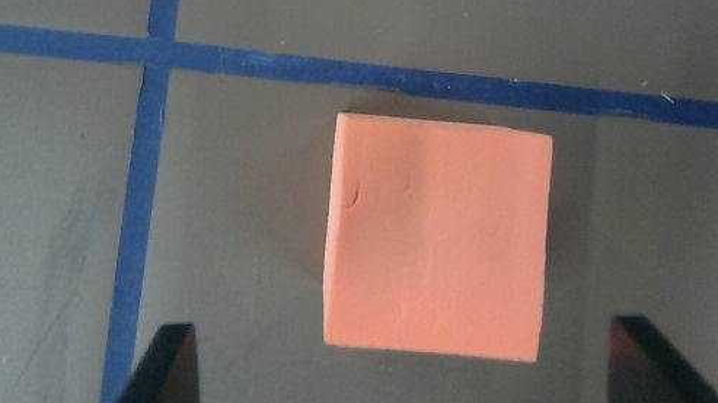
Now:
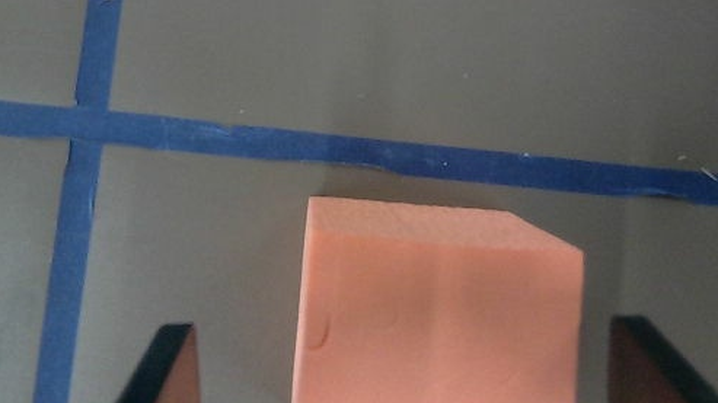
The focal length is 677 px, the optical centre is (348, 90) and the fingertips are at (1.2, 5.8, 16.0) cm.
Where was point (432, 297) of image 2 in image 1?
[436, 169]
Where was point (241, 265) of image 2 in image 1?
[282, 168]
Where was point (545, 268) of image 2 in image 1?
[521, 150]
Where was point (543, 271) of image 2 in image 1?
[520, 152]
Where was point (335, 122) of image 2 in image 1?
[359, 52]
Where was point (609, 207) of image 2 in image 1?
[583, 123]
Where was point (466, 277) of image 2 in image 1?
[461, 156]
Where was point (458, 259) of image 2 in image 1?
[455, 142]
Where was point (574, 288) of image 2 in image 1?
[544, 166]
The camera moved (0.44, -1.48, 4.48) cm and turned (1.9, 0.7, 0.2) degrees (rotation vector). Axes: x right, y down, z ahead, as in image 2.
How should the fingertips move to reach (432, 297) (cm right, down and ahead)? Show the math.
Match in image 1: (436, 169)
Lens distortion: small
With the camera's turn undone = (436, 169) rotated by (-1.9, -0.7, -0.2) degrees = (428, 191)
Shift in y = 191 - 297 = -106 px
Pixels from centre = 191 - 90 = 101 px
Depth = (focal length * move down - pixels from centre * move ahead) / shift = (677 * (-1.48) - 101 * 4.48) / (-106) = (-1001.96 - 452.48) / (-106) = -1454.44 / (-106) = 13.7 cm
Right of the camera = (x - centre x) * depth / focal length = (432 - 348) * 13.7 / 677 = 1.7 cm
Down from the camera = (y - centre y) * depth / focal length = (297 - 90) * 13.7 / 677 = 4.2 cm
From the fingertips = (right, down, depth) - fingertips = (1.7, 4.2, 13.7) - (1.2, 5.8, 16.0) = (0.5, -1.6, -2.3) cm
Would the fingertips close on that exact spot? no
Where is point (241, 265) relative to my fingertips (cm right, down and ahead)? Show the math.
Match in image 1: (282, 168)
Lens distortion: small
With the camera's turn undone = (282, 168) rotated by (-1.9, -0.7, -0.2) degrees = (274, 191)
Shift in y = 191 - 265 = -74 px
Pixels from centre = 191 - 90 = 101 px
Depth = (focal length * move down - pixels from centre * move ahead) / shift = (677 * (-1.48) - 101 * 4.48) / (-74) = (-1001.96 - 452.48) / (-74) = -1454.44 / (-74) = 19.7 cm
Right of the camera = (x - centre x) * depth / focal length = (241 - 348) * 19.7 / 677 = -3.1 cm
Down from the camera = (y - centre y) * depth / focal length = (265 - 90) * 19.7 / 677 = 5.1 cm
From the fingertips = (right, down, depth) - fingertips = (-3.1, 5.1, 19.7) - (1.2, 5.8, 16.0) = (-4.3, -0.7, 3.7) cm
Would the fingertips close on that exact spot? no
